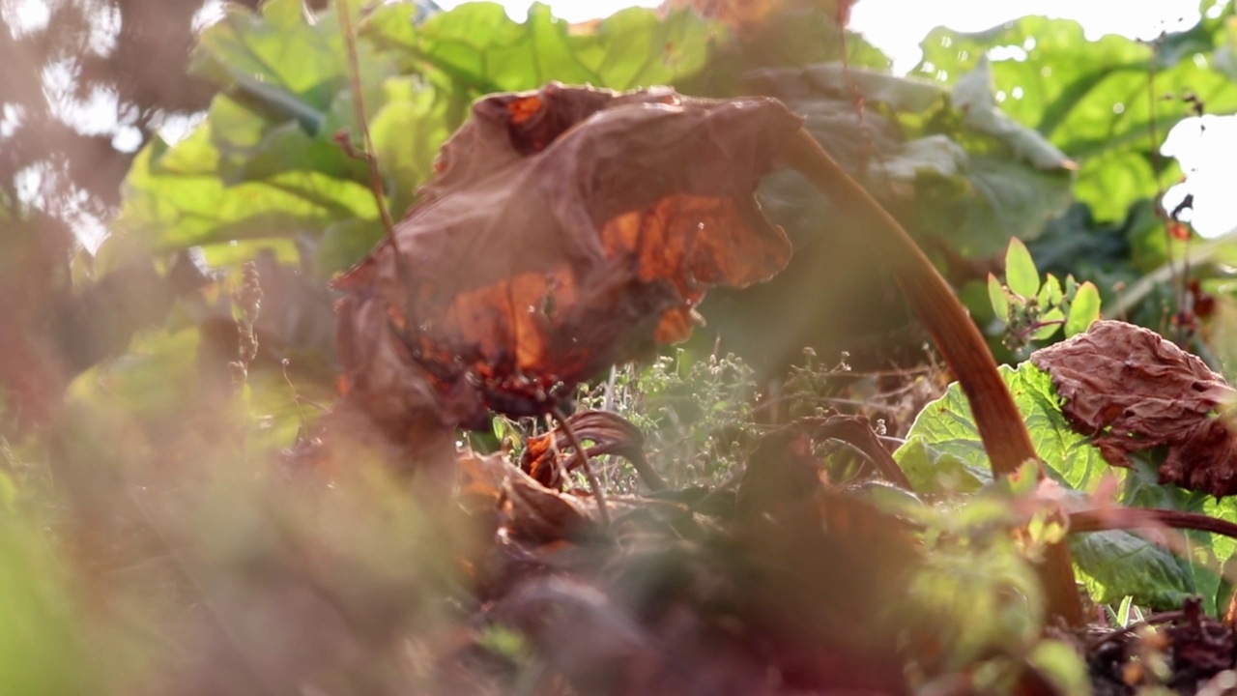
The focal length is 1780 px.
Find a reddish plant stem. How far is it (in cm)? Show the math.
Pixel: (946, 342)
Opposite edges: (802, 130), (1083, 621)
Size in the image = sqrt((1083 - 802)^2 + (621 - 130)^2) = 566 px
Actual size: about 30.1 cm
Distance from the camera = focal length * actual size / size in the image = 1780 * 30.1 / 566 = 94.7 cm
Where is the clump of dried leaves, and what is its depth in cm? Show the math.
Pixel: (560, 250)
Opposite edges: (344, 377), (790, 113)
Size in the image = sqrt((790 - 344)^2 + (377 - 113)^2) = 518 px
Actual size: about 26.9 cm
Distance from the camera = focal length * actual size / size in the image = 1780 * 26.9 / 518 = 92.4 cm
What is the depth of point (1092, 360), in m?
1.157
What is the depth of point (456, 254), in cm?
91.7
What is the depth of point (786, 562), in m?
0.812
